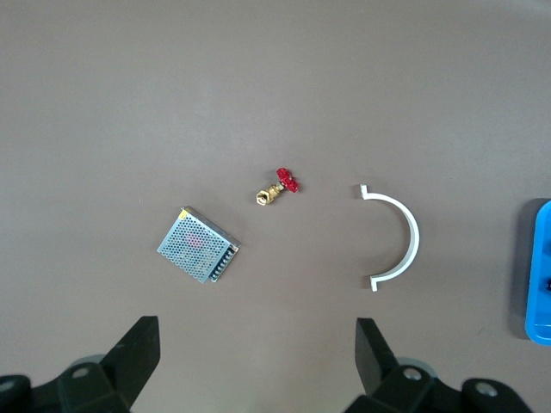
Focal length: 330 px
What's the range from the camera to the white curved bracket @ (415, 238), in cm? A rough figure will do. 60 cm
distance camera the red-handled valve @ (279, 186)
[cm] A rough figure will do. 61 cm
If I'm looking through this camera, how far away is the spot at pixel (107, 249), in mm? 684 mm
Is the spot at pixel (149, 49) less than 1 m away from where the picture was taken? yes
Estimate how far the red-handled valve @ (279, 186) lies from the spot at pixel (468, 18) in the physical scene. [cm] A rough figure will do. 43 cm
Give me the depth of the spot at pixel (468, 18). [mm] 564 mm
